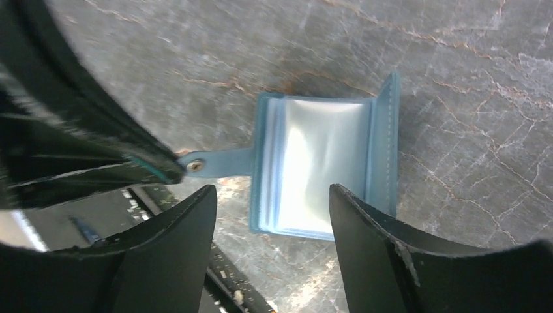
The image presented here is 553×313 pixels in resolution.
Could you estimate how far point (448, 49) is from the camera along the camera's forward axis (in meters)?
0.185

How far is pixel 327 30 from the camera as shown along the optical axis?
20.9 centimetres

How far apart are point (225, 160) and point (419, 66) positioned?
0.479 ft

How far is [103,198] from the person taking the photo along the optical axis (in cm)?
27.1

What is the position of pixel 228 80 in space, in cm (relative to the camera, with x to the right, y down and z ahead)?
(-3.9, -6.4, 23.3)

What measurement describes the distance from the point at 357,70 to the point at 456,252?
0.547 feet

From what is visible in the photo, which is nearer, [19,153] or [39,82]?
[39,82]

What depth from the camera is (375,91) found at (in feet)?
0.654

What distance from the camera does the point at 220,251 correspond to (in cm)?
23.9

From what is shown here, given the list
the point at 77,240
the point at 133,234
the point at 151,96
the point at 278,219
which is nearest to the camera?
the point at 133,234

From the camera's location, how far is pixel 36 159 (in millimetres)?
126

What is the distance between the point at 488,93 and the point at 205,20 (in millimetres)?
219

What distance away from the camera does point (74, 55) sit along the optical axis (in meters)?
0.119

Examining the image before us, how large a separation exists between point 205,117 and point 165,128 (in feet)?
0.135

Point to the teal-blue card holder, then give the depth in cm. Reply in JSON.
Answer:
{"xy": [319, 166], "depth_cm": 19.8}

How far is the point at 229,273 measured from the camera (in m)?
0.242

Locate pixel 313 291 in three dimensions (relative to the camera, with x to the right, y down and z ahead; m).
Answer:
(0.030, 0.102, 0.214)

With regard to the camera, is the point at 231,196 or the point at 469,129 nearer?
the point at 469,129
